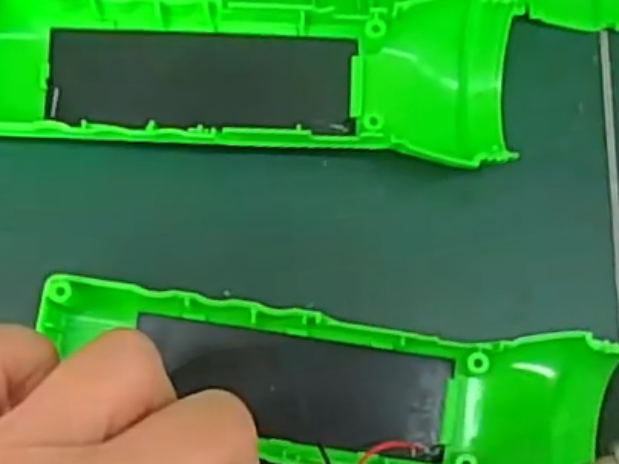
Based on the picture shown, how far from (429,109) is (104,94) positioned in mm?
98

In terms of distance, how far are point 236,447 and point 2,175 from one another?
0.399 feet

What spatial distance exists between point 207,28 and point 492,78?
8.8cm

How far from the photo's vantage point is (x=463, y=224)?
0.276m

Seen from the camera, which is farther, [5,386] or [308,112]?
[308,112]

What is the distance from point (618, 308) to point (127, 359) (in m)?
0.157

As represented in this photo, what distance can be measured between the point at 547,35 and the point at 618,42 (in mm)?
24

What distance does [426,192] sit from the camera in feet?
0.907

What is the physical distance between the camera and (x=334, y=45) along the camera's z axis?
10.83 inches

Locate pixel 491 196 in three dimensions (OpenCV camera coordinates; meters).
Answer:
(0.056, -0.011, 0.277)

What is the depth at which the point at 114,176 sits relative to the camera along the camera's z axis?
0.893 feet

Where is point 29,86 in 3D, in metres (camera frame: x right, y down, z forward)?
(-0.083, -0.043, 0.269)

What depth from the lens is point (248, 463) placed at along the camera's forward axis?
198mm

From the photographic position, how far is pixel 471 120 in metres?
0.277

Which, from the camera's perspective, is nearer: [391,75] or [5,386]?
[5,386]

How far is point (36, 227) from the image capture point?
0.883 ft

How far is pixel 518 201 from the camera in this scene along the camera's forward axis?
278mm

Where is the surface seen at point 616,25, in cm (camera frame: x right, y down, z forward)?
(9.9, -6.6, 29.2)

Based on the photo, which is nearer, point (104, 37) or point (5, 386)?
point (5, 386)

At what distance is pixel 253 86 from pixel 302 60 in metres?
0.017

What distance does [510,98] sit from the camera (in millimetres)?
284
